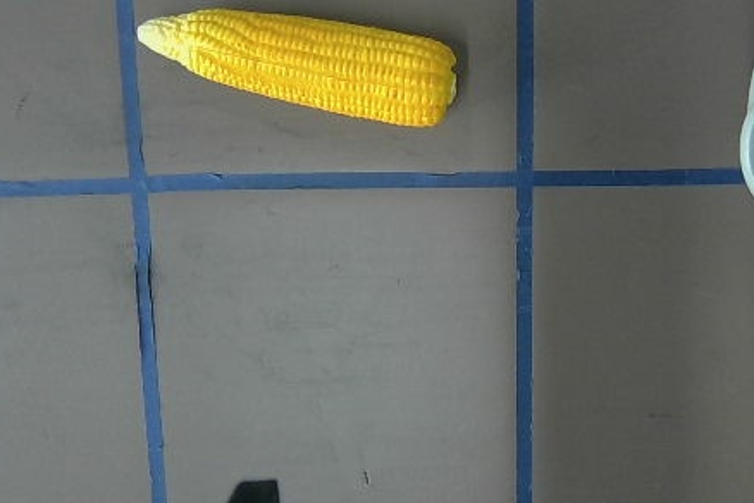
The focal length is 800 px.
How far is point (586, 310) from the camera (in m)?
0.495
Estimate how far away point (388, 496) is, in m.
0.517
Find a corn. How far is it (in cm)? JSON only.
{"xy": [305, 66], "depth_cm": 43.5}
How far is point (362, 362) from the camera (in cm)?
50.5
